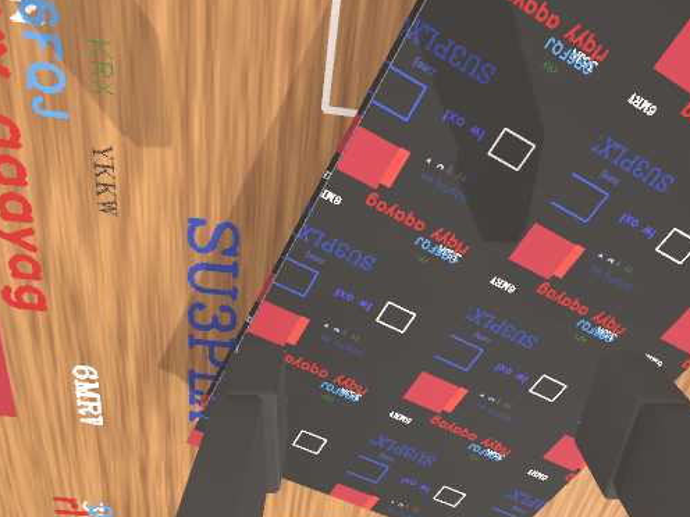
Relative to the camera, the spot at pixel [45, 38] sits at a depth of twelve centimetres.
From where the picture was taken, the spot at pixel [473, 56] is about eleven centimetres away.
Of the spot at pixel [137, 40] and the spot at pixel [401, 482], the camera is farther from the spot at pixel [401, 482].
Looking at the spot at pixel [415, 28] and the spot at pixel [67, 96], what sits nearer the lens is the spot at pixel [415, 28].
Measured from the camera, the book at [488, 253] is thirteen centimetres away.
